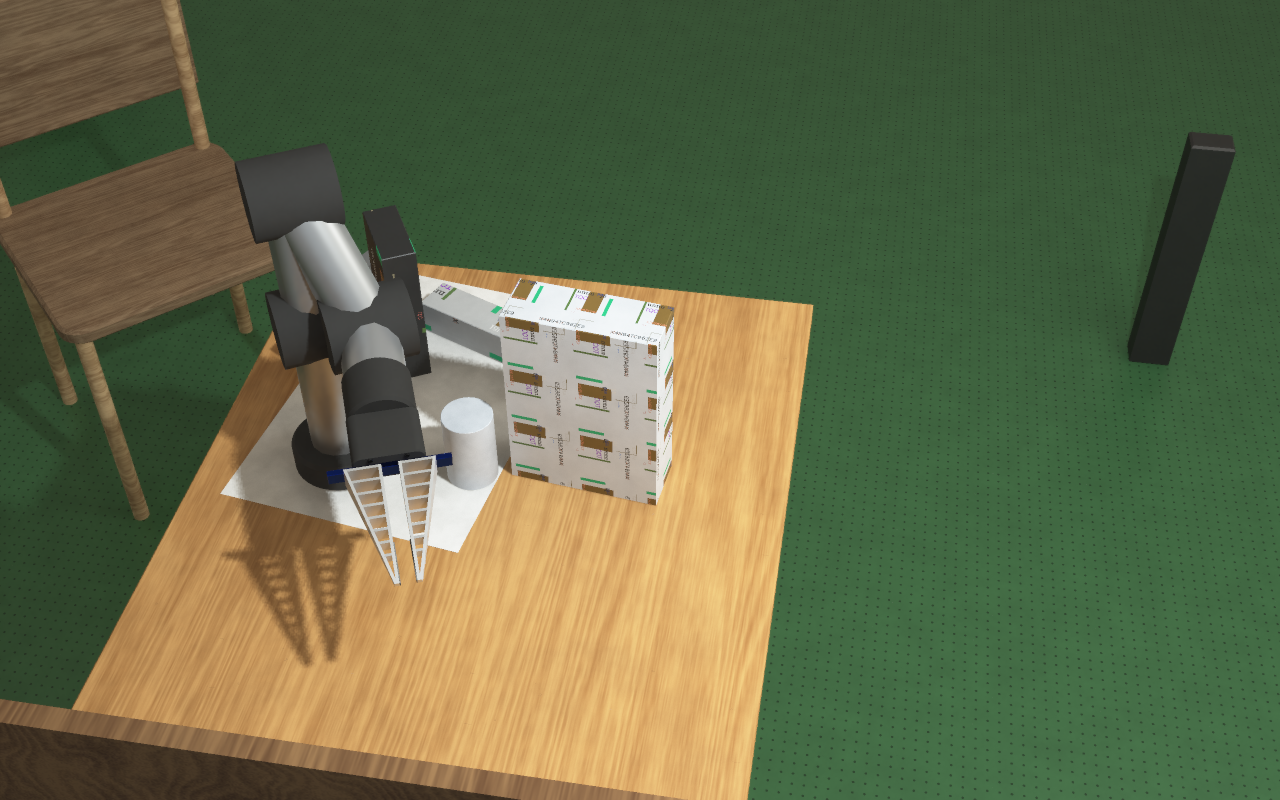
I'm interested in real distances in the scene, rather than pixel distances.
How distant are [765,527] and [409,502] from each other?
0.41m

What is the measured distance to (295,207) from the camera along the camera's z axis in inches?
56.09

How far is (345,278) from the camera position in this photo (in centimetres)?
146.8

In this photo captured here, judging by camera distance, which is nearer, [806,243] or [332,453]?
[332,453]

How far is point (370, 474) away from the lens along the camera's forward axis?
1399 mm

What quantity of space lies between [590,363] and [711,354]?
32.2 centimetres

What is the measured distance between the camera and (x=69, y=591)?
2680mm

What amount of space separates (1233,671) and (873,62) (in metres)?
2.00

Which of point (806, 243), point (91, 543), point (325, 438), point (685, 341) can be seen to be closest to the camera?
point (325, 438)

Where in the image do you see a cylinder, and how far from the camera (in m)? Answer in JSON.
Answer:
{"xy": [470, 443], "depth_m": 1.589}

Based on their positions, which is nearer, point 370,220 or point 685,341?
point 370,220

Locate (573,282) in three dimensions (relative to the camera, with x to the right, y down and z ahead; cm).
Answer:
(-8.3, -14.7, 189.9)

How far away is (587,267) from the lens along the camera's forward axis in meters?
3.35

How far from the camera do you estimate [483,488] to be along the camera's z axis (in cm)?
164.0

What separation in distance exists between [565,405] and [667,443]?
0.13m

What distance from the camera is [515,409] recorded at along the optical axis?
1583mm

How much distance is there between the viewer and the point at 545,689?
56.99 inches

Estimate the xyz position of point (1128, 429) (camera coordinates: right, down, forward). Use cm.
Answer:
(95.8, 5.8, 297.2)
